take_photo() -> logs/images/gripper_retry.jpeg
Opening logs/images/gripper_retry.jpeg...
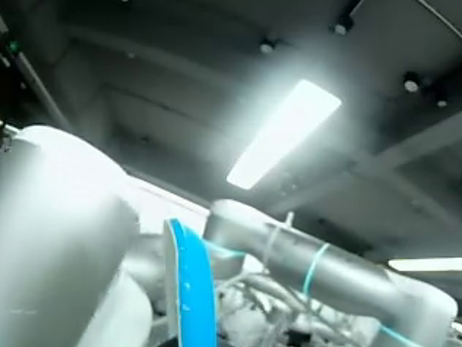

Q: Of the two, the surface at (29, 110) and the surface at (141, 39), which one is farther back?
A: The surface at (29, 110).
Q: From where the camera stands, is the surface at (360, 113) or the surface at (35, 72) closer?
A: The surface at (360, 113).
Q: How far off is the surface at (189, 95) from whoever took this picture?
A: 11.1ft.
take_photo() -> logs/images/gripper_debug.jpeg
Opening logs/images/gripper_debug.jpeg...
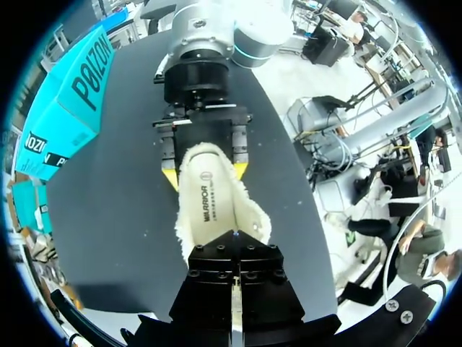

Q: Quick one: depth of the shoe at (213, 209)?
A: 0.7ft.
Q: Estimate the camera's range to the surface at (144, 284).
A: 0.6ft.
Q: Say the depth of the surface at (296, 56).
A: 4.6ft.
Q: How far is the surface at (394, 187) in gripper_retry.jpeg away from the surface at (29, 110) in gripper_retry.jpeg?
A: 16.6ft.
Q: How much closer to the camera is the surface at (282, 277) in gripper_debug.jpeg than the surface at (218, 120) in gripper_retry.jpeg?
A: 11.5ft.
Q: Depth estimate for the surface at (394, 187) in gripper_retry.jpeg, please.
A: 10.3ft.
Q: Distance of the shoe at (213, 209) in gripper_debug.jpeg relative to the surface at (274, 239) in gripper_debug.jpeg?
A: 0.4ft.
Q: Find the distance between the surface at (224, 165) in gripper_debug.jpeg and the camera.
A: 0.7ft.
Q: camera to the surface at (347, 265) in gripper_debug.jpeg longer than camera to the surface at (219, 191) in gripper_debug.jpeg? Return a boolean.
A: True
